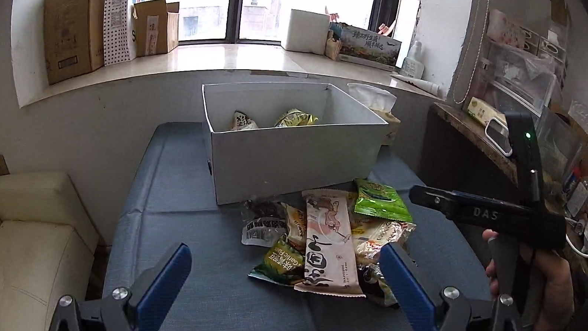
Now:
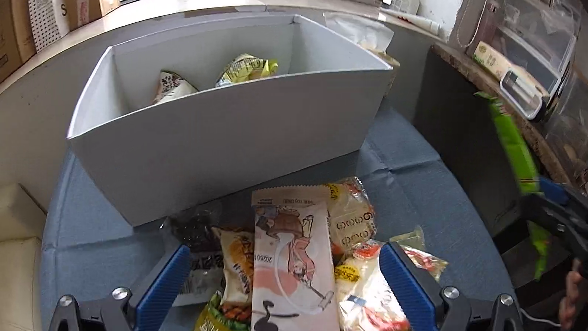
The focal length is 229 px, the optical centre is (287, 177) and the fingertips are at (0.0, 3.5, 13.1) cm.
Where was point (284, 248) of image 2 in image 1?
[323, 214]
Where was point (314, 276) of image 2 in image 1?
[339, 228]
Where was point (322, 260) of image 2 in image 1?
[344, 221]
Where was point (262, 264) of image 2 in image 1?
[311, 219]
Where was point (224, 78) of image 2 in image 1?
[282, 123]
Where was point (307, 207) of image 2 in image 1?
[335, 198]
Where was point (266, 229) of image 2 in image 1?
[312, 204]
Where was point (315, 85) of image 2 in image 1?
[340, 132]
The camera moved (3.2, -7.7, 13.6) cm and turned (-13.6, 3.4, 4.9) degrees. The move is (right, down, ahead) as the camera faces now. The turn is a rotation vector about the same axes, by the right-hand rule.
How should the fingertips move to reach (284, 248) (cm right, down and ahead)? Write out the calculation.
Same point in image 1: (323, 214)
Lens distortion: small
With the camera's turn undone = (323, 214) rotated by (13.6, -3.4, -4.9) degrees = (310, 157)
Shift in y = 157 - 248 = -91 px
Pixels from centre = 157 - 177 = -20 px
Depth = (focal length * move down - pixels from centre * move ahead) / shift = (229 * (-7.7) - (-20) * 13.6) / (-91) = (-1763.3 - (-272)) / (-91) = -1491.3 / (-91) = 16.4 cm
Right of the camera = (x - centre x) * depth / focal length = (284 - 287) * 16.4 / 229 = -0.2 cm
Down from the camera = (y - centre y) * depth / focal length = (248 - 177) * 16.4 / 229 = 5.1 cm
From the fingertips = (right, down, depth) - fingertips = (-0.2, 5.1, 16.4) - (0.0, 3.5, 13.1) = (-0.2, 1.6, 3.3) cm
Is that point where the fingertips would close? no
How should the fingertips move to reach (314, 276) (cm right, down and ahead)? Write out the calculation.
Same point in image 1: (339, 228)
Lens distortion: small
With the camera's turn undone = (339, 228) rotated by (13.6, -3.4, -4.9) degrees = (326, 169)
Shift in y = 169 - 276 = -107 px
Pixels from centre = 169 - 177 = -8 px
Depth = (focal length * move down - pixels from centre * move ahead) / shift = (229 * (-7.7) - (-8) * 13.6) / (-107) = (-1763.3 - (-108.8)) / (-107) = -1654.5 / (-107) = 15.5 cm
Right of the camera: about 2.0 cm
Down from the camera: about 7.1 cm
From the fingertips = (right, down, depth) - fingertips = (2.0, 7.1, 15.5) - (0.0, 3.5, 13.1) = (2.0, 3.6, 2.4) cm
Is that point where the fingertips would close? no
